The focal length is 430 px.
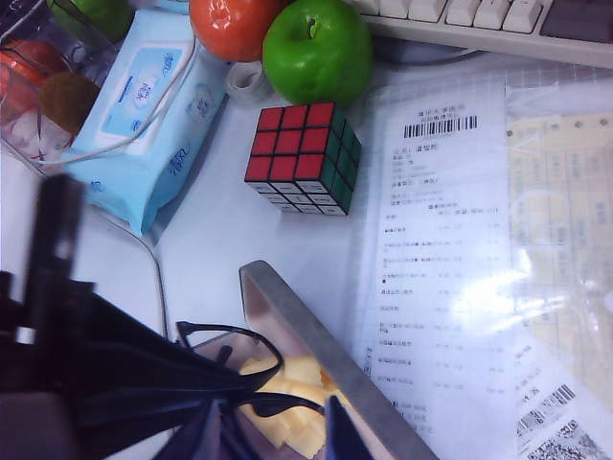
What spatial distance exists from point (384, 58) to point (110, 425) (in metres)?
0.30

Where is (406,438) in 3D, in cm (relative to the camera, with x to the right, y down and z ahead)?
(4.8, 10.6, 22.1)

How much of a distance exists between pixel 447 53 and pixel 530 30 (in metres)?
0.06

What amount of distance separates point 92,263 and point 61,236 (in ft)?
0.89

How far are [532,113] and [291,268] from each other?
19.0 cm

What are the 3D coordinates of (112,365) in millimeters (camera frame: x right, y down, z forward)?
(-78, 53, 171)

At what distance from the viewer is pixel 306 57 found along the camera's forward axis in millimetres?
299

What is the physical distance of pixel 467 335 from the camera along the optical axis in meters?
0.25

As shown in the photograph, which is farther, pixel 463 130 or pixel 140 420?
pixel 463 130

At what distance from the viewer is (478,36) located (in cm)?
28.5

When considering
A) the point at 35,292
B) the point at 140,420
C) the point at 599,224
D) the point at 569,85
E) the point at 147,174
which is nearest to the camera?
the point at 35,292

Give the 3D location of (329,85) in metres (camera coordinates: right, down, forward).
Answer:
(0.012, -0.100, 0.304)

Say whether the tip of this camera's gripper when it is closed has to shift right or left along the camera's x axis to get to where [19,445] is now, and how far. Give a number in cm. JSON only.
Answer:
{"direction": "left", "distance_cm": 8.9}

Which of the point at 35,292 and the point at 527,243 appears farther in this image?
the point at 527,243

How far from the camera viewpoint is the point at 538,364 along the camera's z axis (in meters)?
0.23

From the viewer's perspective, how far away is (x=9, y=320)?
15.7cm

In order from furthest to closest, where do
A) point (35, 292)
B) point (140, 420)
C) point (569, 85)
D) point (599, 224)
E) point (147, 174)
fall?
1. point (147, 174)
2. point (569, 85)
3. point (599, 224)
4. point (140, 420)
5. point (35, 292)

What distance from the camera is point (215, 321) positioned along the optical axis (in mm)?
334

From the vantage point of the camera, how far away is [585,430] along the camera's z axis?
0.21m

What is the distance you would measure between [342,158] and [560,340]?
168 millimetres

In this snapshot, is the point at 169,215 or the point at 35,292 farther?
the point at 169,215

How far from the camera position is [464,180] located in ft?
0.92

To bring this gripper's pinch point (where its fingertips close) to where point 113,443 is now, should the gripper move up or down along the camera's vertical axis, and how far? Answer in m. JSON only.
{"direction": "down", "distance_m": 0.050}

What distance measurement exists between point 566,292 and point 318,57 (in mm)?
210

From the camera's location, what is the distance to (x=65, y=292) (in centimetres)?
16.5

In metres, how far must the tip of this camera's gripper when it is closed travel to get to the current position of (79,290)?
0.11

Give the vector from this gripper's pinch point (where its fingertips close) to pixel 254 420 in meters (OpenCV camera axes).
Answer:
(-0.025, 0.076, 0.163)
